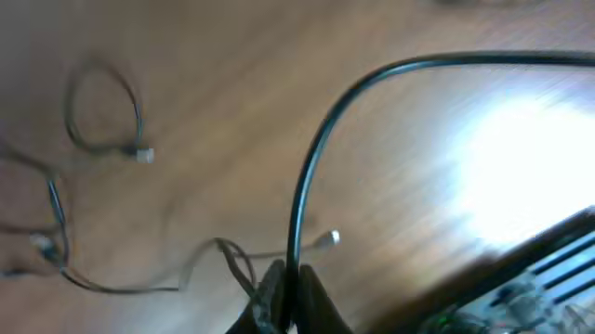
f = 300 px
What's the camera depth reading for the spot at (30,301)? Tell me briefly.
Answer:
Looks like 15.4 inches.
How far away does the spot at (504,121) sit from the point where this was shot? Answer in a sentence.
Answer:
It's 12.0 inches away.
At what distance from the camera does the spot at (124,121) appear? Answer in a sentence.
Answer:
Its depth is about 13.4 inches.
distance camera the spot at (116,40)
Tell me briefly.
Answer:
Roughly 12.9 inches.
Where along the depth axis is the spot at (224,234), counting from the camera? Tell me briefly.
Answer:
Somewhere near 13.9 inches.
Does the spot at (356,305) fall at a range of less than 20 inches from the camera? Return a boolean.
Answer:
true
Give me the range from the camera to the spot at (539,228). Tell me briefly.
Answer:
Somewhere near 12.6 inches.
